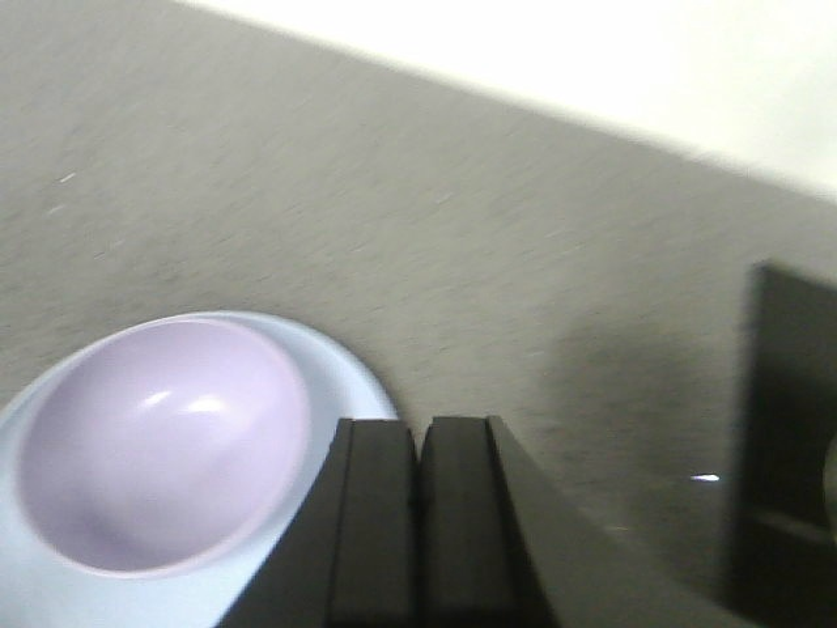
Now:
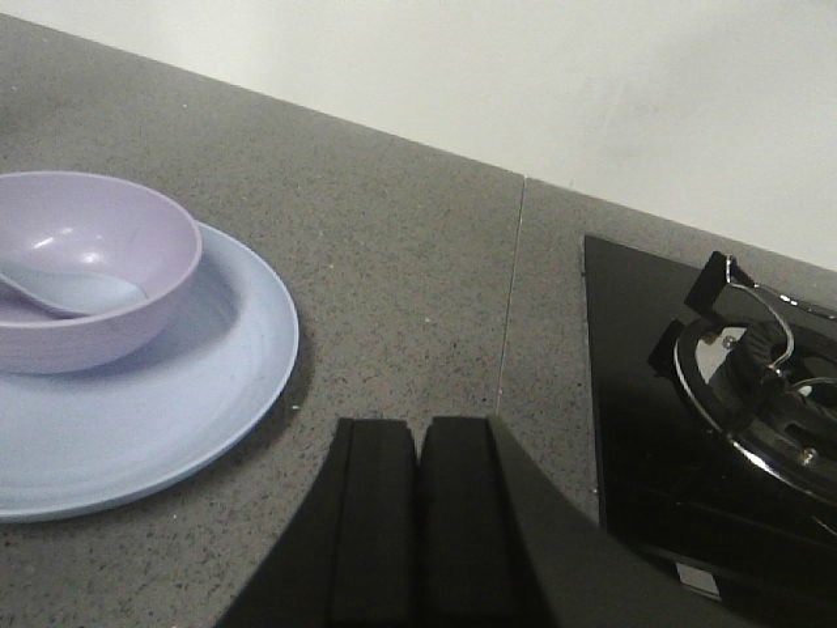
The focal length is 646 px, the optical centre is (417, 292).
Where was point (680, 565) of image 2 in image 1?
out of view
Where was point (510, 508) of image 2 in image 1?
on the gripper
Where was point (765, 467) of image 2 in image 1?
out of view
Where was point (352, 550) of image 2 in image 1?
on the gripper
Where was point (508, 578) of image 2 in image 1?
on the gripper
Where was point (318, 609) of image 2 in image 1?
on the gripper
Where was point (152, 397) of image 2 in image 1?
hidden
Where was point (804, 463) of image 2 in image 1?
out of view
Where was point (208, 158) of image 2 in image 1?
[321, 195]
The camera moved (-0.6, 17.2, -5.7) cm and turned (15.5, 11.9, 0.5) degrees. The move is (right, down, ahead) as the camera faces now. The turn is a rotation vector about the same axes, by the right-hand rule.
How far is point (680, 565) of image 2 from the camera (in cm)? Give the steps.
Match in image 1: out of view, so can't triangulate
Depth ≈ 31.4 cm
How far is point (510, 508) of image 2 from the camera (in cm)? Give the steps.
Match in image 1: it moves with the camera, so can't triangulate
Depth ≈ 8.3 cm
